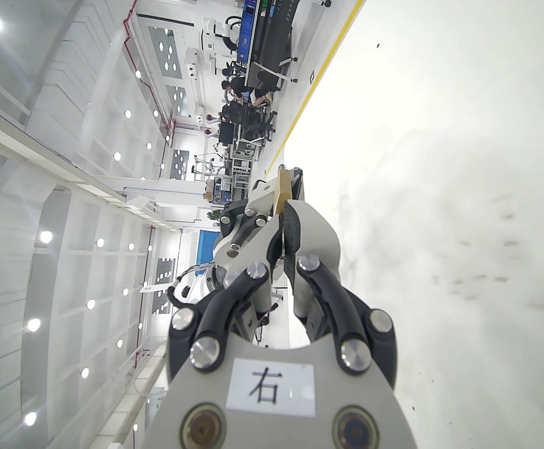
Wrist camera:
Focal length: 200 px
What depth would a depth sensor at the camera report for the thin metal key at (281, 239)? It's about 114 mm away.
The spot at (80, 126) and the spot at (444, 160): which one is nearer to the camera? Going with the spot at (444, 160).
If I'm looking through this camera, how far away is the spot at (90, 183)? The spot at (90, 183) sits about 3038 mm away.
